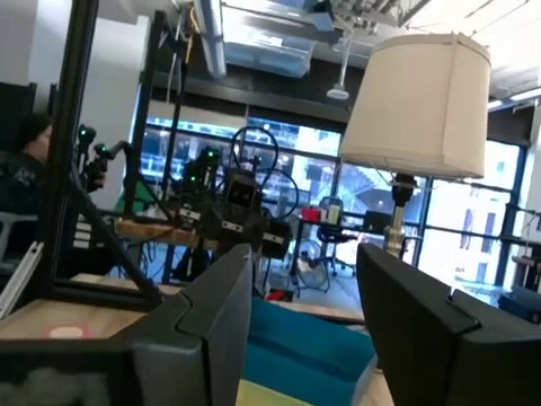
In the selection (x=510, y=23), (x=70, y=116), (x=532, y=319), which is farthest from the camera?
(x=510, y=23)

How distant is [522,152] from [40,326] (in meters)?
5.066

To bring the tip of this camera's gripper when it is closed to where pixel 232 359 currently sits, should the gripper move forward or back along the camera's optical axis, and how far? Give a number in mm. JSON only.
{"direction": "back", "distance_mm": 30}

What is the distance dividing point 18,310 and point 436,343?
0.761 metres

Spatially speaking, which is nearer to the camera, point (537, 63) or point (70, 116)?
point (70, 116)

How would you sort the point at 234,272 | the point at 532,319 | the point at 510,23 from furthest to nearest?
the point at 510,23, the point at 532,319, the point at 234,272

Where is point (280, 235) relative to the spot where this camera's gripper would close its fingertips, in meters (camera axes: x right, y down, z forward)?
(0.003, 0.033, 0.482)

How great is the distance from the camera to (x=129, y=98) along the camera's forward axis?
12.388 ft

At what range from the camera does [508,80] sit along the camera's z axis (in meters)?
3.972

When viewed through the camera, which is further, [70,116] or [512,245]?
[512,245]

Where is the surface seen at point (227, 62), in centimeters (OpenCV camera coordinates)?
(-52.9, -171.6, 448.4)

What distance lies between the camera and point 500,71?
383.2 cm

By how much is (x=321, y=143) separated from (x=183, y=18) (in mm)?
2082

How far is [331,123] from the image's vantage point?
456.8 centimetres

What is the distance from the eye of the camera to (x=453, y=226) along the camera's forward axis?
445.3 centimetres

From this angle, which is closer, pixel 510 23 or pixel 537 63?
pixel 510 23

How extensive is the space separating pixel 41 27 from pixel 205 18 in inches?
68.10

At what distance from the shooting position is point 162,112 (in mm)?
3764

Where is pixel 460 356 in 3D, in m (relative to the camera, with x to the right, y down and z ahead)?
(0.032, 0.026, 0.062)

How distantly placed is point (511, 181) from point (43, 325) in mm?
4927

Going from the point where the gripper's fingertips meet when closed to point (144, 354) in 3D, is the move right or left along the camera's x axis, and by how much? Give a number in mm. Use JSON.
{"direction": "left", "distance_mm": 25}

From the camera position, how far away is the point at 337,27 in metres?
3.529

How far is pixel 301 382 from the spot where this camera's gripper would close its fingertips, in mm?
421

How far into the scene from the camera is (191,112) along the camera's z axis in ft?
14.810

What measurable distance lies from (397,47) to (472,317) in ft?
2.067

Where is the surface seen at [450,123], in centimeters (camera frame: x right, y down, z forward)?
(26.3, -11.6, 52.9)

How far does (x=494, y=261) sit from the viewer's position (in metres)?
4.312
